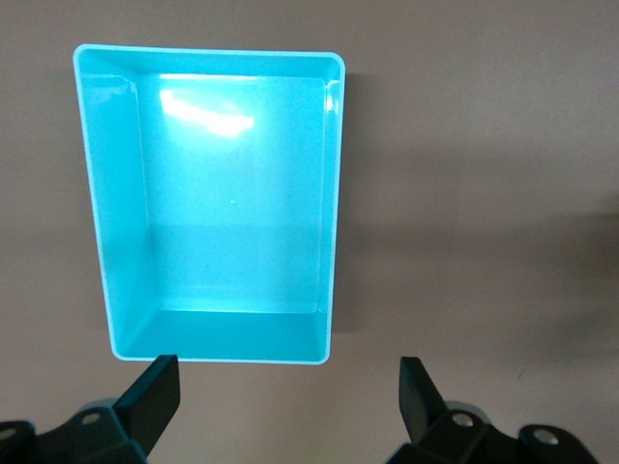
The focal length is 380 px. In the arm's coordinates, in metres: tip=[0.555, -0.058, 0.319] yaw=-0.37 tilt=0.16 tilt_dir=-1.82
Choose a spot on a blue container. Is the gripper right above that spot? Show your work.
Blue container: at (211, 144)
Spot straight below the gripper: (298, 222)
Error right in the picture ≈ -0.103 m
Error up in the picture ≈ 0.099 m
Picture right, in the arm's axes = (cos(yaw), sin(yaw)) = (cos(-0.37), sin(-0.37)) = (0.932, -0.362)
Picture up, in the arm's axes = (-sin(yaw), cos(yaw)) = (0.362, 0.932)
Move = error right * picture right + error up * picture up = -0.103 * (0.932, -0.362) + 0.099 * (0.362, 0.932) = (-0.060, 0.130) m
Goal = tip + move = (0.555, -0.058) + (-0.060, 0.130) = (0.495, 0.072) m
Length of the move = sqrt((-0.060)^2 + 0.130^2) = 0.143 m
Lined up (within 0.02 m)? 0.143 >= 0.02, so no
